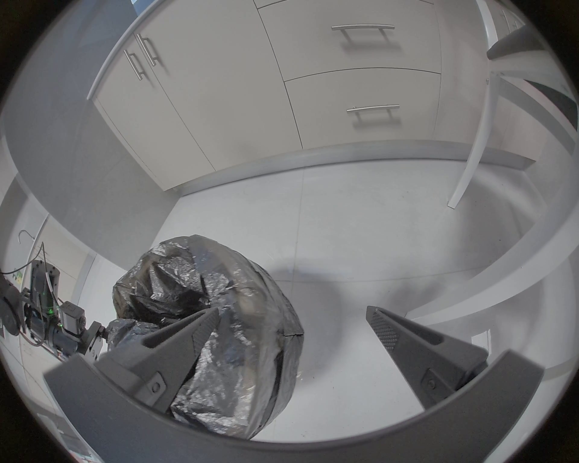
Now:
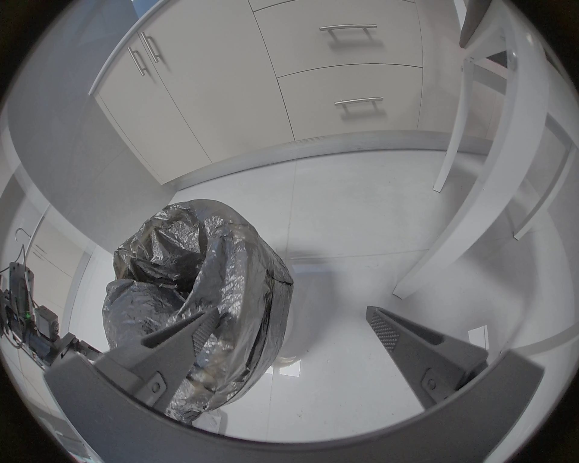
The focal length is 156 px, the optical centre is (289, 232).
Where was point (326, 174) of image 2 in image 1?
[335, 186]
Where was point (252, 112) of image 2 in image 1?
[257, 119]
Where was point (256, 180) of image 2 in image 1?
[261, 190]
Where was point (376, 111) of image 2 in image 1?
[391, 119]
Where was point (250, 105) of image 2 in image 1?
[254, 111]
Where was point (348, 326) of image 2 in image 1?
[355, 354]
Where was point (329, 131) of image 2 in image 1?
[340, 139]
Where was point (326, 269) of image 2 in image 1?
[335, 294]
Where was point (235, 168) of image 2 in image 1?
[240, 175]
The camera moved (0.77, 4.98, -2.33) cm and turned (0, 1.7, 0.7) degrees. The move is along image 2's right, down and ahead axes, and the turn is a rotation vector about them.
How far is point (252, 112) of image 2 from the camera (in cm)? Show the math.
Match in image 1: (257, 119)
Lens distortion: too large to triangulate
Depth by eye: about 43.7 cm
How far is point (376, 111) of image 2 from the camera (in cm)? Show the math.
Match in image 1: (391, 119)
Lens distortion: too large to triangulate
Depth by eye: about 38.1 cm
